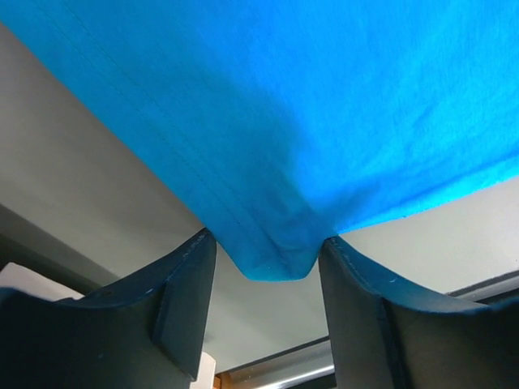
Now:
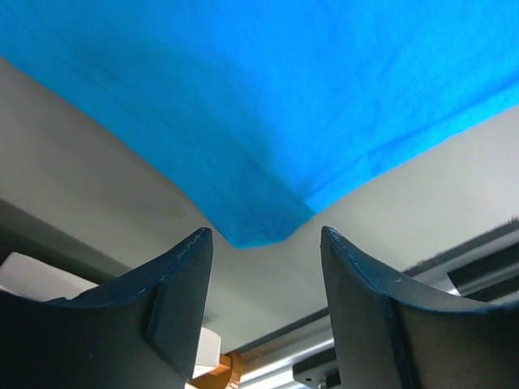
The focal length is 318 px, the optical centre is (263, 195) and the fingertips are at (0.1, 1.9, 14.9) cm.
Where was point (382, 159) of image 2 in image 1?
[406, 202]
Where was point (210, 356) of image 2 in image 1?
[205, 378]
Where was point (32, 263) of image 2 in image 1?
[28, 274]
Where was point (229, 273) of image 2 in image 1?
[229, 295]
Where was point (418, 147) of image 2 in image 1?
[446, 195]
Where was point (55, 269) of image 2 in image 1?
[52, 282]
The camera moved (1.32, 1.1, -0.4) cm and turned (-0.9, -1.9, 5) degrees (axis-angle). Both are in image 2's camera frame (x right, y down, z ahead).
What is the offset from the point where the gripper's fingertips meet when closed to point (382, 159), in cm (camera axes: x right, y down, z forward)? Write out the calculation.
In image 1: (406, 202)
Lens distortion: small
Without the rotation = (406, 202) rotated by (0.9, 1.9, -5) degrees = (419, 184)
Parallax in x = 419 − 382 = 37 px
Pixels from centre = 419 − 263 = 156 px
Depth = (focal length × move right − pixels from centre × move ahead) / parallax = (318 × 1.32 − 156 × (-0.4)) / 37 = (419.76 − (-62.4)) / 37 = 482.16 / 37 = 13.0 cm
Right of the camera = (x − centre x) × depth / focal length = (382 − 263) × 13.0 / 318 = 4.9 cm
Down from the camera = (y − centre y) × depth / focal length = (159 − 195) × 13.0 / 318 = -1.5 cm
Offset = (right, down, depth) − fingertips = (4.9, -1.5, 13.0) − (0.1, 1.9, 14.9) = (4.8, -3.4, -1.9) cm
Would closing now pinch that exact spot? no
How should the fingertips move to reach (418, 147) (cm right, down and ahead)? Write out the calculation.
In image 1: (446, 195)
Lens distortion: small
Without the rotation = (446, 195) rotated by (0.9, 1.9, -5) degrees = (459, 173)
Parallax in x = 459 − 418 = 41 px
Pixels from centre = 459 − 263 = 196 px
Depth = (focal length × move right − pixels from centre × move ahead) / parallax = (318 × 1.32 − 196 × (-0.4)) / 41 = (419.76 − (-78.4)) / 41 = 498.16 / 41 = 12.2 cm
Right of the camera = (x − centre x) × depth / focal length = (418 − 263) × 12.2 / 318 = 5.9 cm
Down from the camera = (y − centre y) × depth / focal length = (147 − 195) × 12.2 / 318 = -1.8 cm
Offset = (right, down, depth) − fingertips = (5.9, -1.8, 12.2) − (0.1, 1.9, 14.9) = (5.8, -3.7, -2.7) cm
Would closing now pinch that exact spot? no
